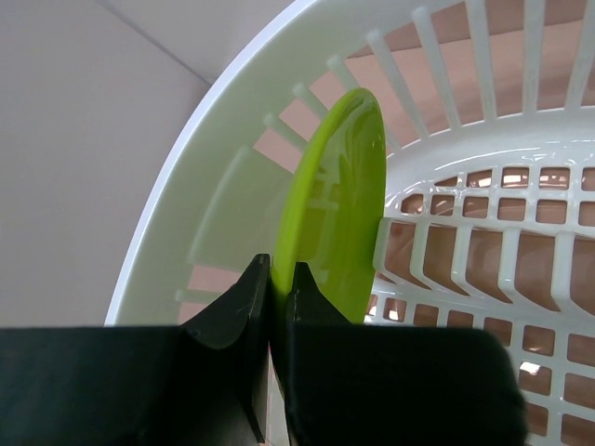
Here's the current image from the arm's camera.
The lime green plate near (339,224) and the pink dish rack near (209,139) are 3.1 inches apart.
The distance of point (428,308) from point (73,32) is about 14.7 inches.
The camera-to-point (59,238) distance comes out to 12.8 inches.
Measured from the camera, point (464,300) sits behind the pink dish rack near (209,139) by 2.1 inches.
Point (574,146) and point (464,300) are 4.6 inches apart.
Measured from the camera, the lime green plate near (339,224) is 7.6 inches away.
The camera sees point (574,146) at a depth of 8.8 inches.
